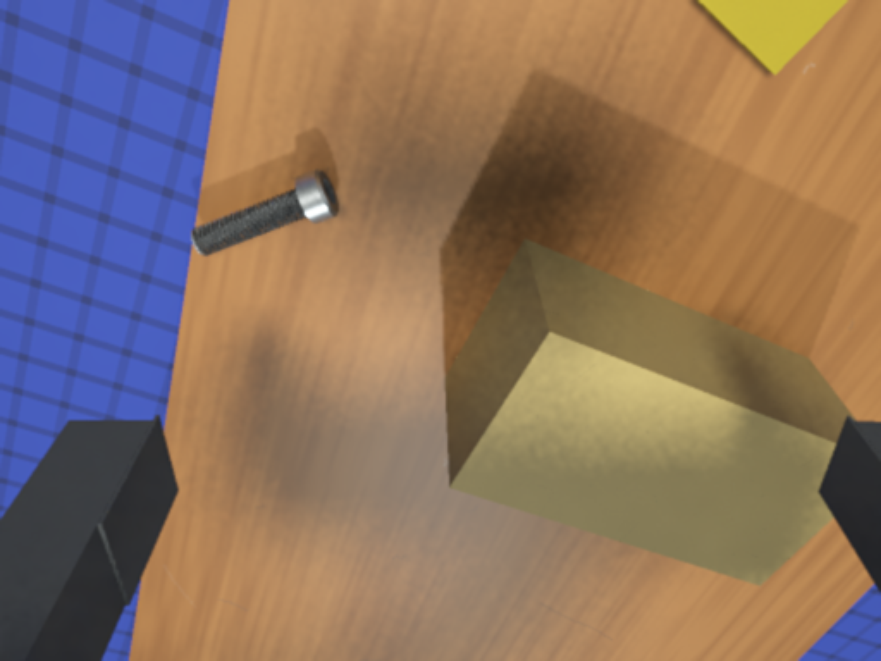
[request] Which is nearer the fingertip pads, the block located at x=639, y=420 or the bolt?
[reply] The block.
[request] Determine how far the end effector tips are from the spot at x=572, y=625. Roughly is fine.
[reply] 20 centimetres.
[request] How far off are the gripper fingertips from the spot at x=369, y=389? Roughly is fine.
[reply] 10 centimetres.
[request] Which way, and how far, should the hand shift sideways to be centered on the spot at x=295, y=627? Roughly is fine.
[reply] 7 centimetres to the left.
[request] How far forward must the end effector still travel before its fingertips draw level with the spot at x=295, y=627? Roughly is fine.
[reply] 9 centimetres.
